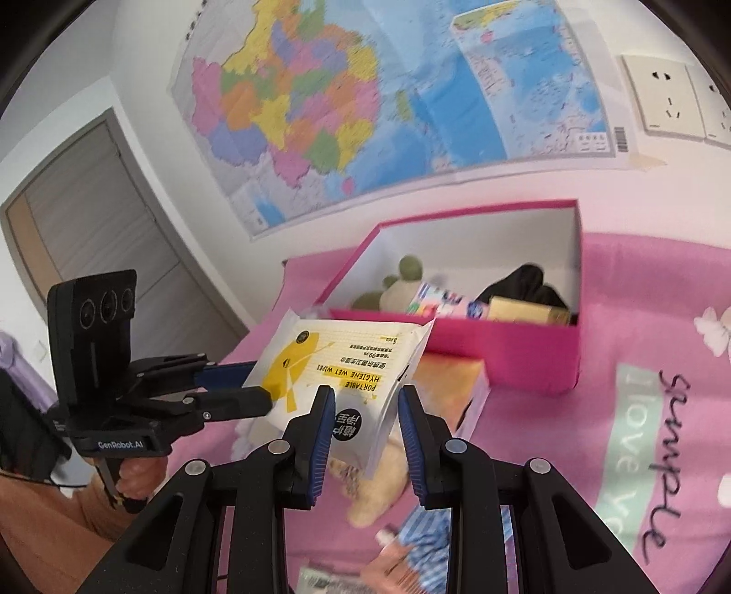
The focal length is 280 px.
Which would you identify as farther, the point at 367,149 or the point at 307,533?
the point at 367,149

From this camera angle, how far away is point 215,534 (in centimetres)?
4.9

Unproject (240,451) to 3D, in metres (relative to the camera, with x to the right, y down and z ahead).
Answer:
(-0.172, 0.175, 0.324)

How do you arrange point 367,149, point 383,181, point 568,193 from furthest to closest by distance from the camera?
point 383,181
point 367,149
point 568,193

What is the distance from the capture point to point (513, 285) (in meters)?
0.248

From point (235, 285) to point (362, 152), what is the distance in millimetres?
1160

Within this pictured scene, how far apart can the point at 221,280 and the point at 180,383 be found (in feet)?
4.640

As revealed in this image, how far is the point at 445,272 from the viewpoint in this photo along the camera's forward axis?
1.294 feet

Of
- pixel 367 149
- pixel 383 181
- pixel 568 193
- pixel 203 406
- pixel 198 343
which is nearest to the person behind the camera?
pixel 203 406

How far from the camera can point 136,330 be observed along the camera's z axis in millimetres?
1080

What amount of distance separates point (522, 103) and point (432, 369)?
0.956 ft

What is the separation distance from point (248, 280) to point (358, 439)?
114.6 cm

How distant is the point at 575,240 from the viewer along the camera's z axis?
240 millimetres

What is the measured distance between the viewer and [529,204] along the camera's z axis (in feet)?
0.813

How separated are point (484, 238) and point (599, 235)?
15.0 cm

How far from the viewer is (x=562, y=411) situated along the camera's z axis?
18.4 centimetres

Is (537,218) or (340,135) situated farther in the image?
(340,135)

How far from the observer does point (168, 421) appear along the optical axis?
0.110 m

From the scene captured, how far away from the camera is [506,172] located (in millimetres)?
270

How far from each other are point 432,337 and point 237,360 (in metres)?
0.438

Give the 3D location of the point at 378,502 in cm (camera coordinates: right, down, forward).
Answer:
(0.9, 13.9, 18.5)

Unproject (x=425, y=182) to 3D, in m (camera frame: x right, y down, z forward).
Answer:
(0.080, -0.194, 0.350)

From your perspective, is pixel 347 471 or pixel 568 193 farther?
pixel 568 193
